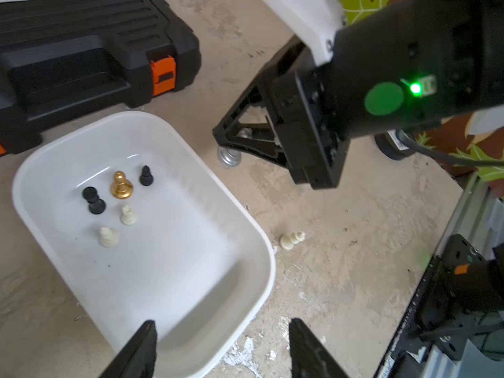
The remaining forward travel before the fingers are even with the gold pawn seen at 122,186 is 7.6 in.
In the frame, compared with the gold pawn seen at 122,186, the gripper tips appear lower.
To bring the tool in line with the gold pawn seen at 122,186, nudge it left.
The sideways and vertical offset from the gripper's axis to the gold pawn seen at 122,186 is 4.9 in to the left and 0.8 in down.
